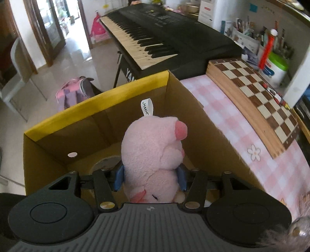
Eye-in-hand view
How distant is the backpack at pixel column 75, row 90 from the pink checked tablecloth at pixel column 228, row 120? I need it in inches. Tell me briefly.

Best guess: 34.1 inches.

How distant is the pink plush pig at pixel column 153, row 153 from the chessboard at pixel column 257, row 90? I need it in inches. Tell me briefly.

Best guess: 12.6 inches.

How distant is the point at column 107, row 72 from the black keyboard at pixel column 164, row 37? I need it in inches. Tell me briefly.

Best guess: 51.7 inches.

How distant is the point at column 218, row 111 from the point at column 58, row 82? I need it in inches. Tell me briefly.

Best guess: 76.6 inches.

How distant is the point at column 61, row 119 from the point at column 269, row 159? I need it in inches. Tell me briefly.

Best guess: 15.0 inches.

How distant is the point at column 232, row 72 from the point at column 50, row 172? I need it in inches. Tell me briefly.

Best guess: 17.0 inches.

